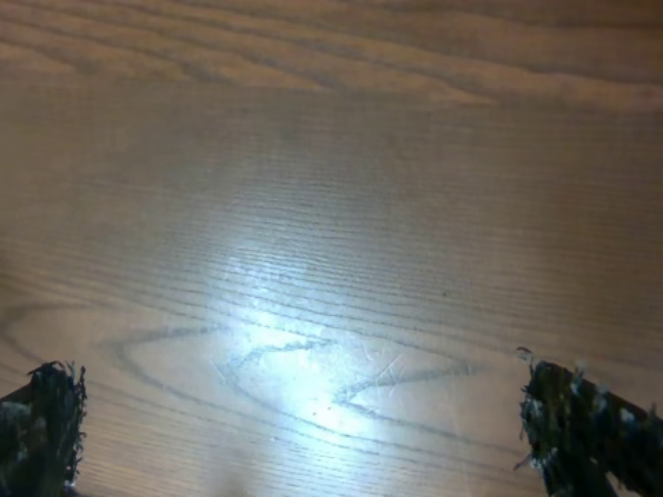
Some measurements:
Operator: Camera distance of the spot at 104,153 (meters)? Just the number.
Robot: 0.319
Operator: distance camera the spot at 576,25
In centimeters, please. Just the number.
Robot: 27.5
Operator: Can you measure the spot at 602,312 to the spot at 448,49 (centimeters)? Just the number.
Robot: 20.2
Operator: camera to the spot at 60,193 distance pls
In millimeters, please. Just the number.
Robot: 330
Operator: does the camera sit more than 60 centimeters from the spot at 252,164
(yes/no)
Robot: No.
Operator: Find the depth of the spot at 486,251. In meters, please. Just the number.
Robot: 0.313
